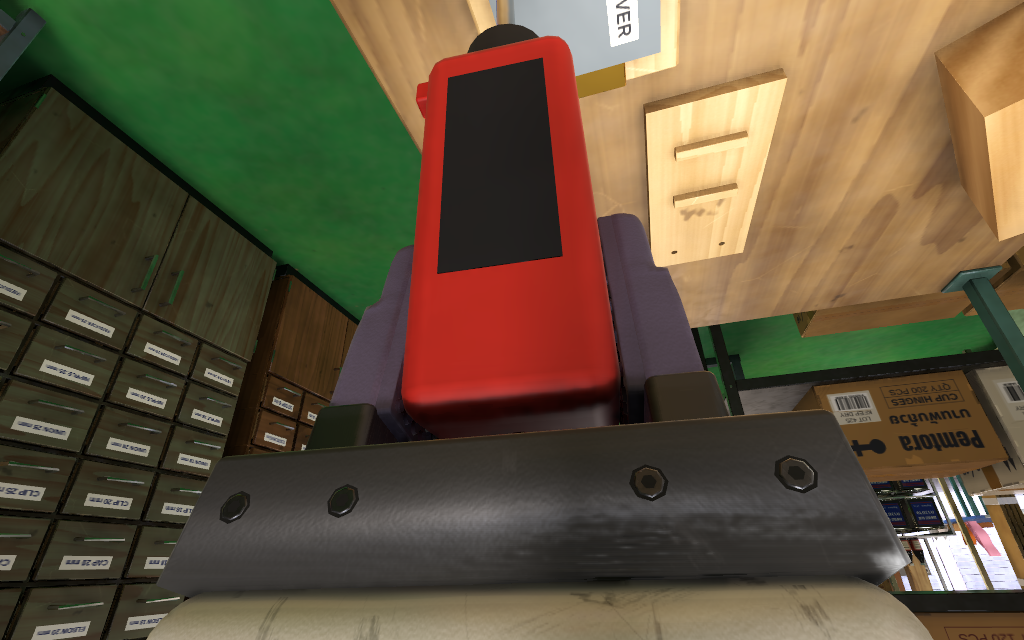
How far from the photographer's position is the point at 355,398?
8.8cm

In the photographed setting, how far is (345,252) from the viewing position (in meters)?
1.916

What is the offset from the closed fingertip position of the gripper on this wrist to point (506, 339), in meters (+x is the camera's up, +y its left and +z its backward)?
(-0.014, 0.005, 0.046)

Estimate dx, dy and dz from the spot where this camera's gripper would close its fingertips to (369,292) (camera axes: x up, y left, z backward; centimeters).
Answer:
(12.1, 68.5, -206.3)

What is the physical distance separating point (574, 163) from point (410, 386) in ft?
0.198

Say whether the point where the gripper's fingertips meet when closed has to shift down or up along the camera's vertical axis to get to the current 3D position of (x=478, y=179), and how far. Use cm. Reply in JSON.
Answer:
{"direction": "up", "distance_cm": 2.2}

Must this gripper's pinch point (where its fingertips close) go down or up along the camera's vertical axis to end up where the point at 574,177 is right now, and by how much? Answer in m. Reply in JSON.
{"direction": "up", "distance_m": 0.021}

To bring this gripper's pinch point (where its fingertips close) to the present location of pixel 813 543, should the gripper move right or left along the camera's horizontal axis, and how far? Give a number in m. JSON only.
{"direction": "right", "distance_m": 0.030}

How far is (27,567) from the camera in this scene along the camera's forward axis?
3.227ft

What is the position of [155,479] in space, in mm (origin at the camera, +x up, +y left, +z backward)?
(-447, 1000, -1287)

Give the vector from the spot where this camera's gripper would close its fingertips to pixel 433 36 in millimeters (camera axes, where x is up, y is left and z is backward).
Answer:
(182, 57, -180)

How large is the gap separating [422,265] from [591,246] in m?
0.036

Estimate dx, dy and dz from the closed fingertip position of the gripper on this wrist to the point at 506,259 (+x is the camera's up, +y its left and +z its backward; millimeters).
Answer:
(2, 5, 38)

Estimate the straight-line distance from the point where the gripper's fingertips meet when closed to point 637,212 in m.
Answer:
0.378

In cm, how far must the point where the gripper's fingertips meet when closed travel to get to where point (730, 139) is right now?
32.6

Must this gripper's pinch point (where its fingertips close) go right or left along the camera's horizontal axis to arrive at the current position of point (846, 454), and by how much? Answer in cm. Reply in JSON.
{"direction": "right", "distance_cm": 3.8}

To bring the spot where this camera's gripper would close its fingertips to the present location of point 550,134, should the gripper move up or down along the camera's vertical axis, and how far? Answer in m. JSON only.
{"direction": "up", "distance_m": 0.033}

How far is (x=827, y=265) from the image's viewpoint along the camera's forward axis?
22.35 inches

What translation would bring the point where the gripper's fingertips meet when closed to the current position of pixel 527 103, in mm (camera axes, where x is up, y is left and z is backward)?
(43, 0, 17)

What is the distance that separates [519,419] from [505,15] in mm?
152
